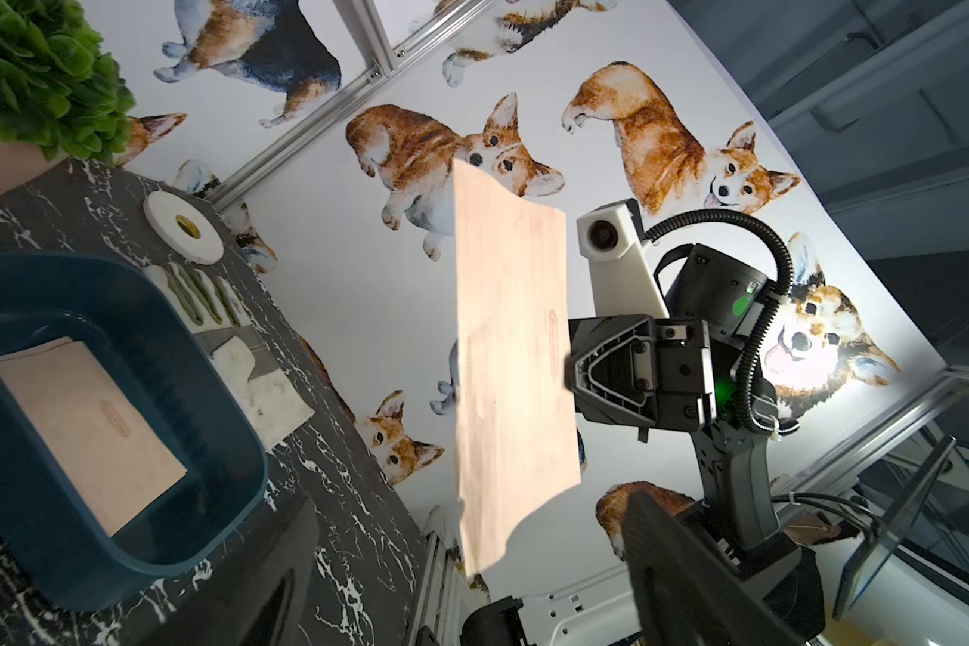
Input: If I'm the end effector, what's the offset to the dark teal storage box near <98, 562> from my fingertips?
Output: For the jaws to reach the dark teal storage box near <98, 562>, they need to travel 8.7in left, 6.2in down and 3.1in forward.
